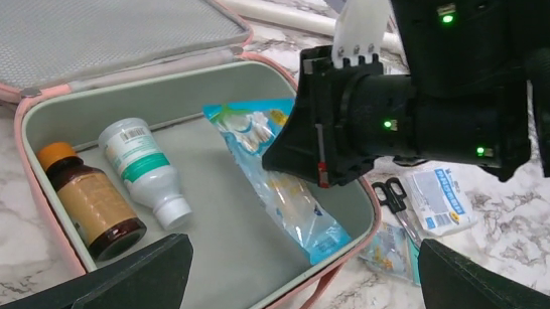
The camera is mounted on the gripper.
* **estimated width of the white bottle @ <151, 180>:** 4.0 centimetres
* **the white bottle @ <151, 180> longest visible dimension:** 10.4 centimetres
* **distance between the orange cap @ <59, 150> and the white bottle @ <151, 180>:** 7.4 centimetres
* **the orange cap distance to camera:** 31.7 centimetres
